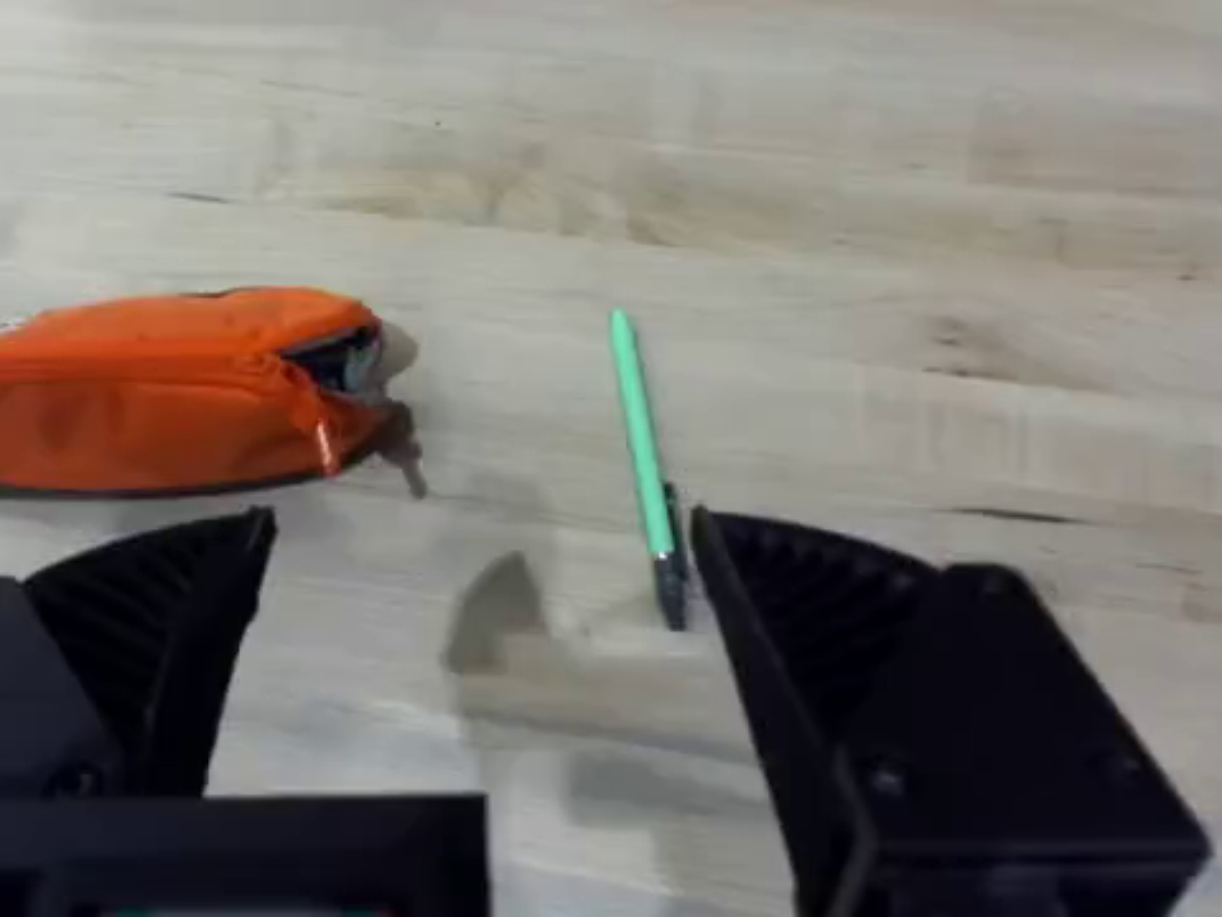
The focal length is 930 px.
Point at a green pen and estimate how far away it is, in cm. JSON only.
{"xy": [658, 513], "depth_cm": 40.6}
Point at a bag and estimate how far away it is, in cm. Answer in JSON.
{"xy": [194, 393], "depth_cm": 36.3}
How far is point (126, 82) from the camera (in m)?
0.49
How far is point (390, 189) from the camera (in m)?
0.46
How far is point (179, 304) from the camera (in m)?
0.39
